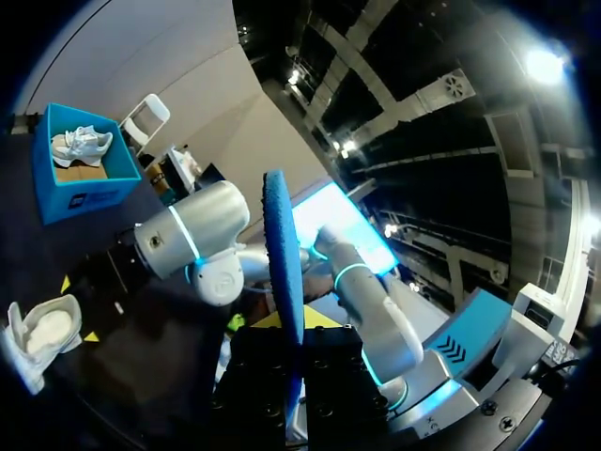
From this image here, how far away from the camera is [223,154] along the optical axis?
85.27 inches

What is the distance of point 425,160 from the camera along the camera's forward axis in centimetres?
378.1

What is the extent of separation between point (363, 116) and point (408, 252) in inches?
192.13

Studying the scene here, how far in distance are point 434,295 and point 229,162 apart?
762.0cm

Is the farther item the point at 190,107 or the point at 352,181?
the point at 352,181

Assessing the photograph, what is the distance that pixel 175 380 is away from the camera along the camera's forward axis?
0.330 metres

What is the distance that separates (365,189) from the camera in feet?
20.653

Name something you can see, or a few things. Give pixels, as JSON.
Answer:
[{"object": "insole", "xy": [283, 272]}]

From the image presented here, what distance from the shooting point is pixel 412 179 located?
14.988 ft

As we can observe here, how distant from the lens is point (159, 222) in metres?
0.236

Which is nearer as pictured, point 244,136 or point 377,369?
point 377,369

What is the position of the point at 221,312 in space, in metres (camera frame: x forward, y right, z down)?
(0.782, -0.345, 0.365)

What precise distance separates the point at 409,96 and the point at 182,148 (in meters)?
4.192

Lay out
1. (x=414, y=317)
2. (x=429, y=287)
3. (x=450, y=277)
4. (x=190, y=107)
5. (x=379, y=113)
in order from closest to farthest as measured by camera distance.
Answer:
(x=190, y=107) → (x=414, y=317) → (x=379, y=113) → (x=450, y=277) → (x=429, y=287)

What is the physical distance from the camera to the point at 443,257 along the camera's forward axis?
196.79 inches

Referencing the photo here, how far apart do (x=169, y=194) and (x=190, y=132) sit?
3.739 ft

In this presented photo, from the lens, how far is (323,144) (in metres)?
6.571

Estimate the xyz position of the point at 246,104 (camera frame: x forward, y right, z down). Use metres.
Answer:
(2.116, -0.670, -1.601)
